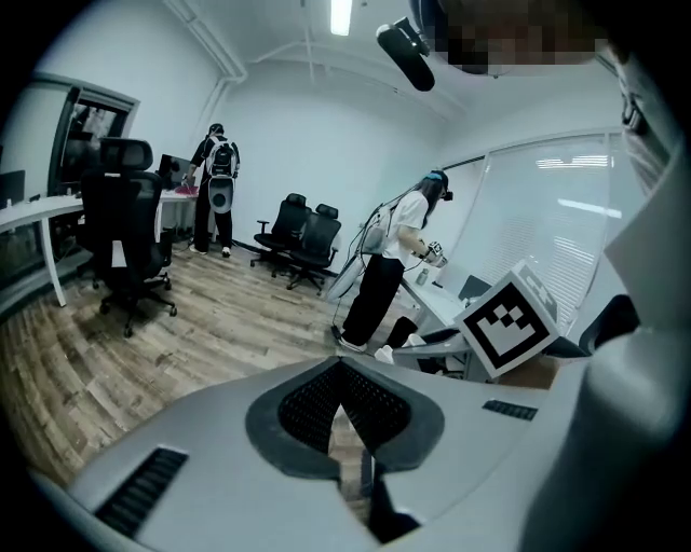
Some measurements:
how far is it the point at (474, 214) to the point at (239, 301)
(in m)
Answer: 2.504m
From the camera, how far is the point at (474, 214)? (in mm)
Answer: 1331mm
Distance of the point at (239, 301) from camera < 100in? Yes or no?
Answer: yes
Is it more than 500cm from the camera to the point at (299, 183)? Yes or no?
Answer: no
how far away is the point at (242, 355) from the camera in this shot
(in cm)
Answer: 94.4cm
